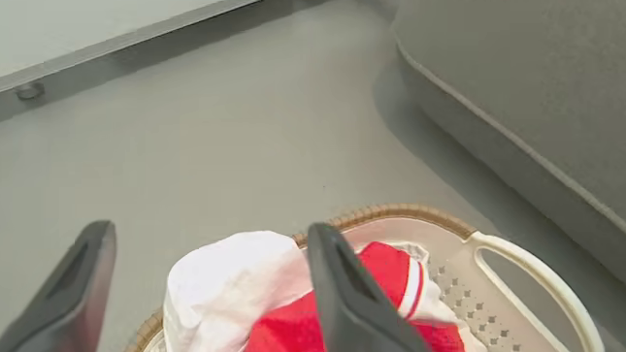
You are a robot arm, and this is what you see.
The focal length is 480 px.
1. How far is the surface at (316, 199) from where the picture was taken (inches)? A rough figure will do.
23
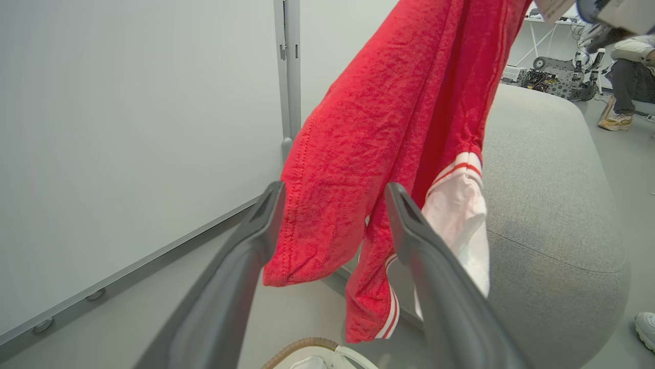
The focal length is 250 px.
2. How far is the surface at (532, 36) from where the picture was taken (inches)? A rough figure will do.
107
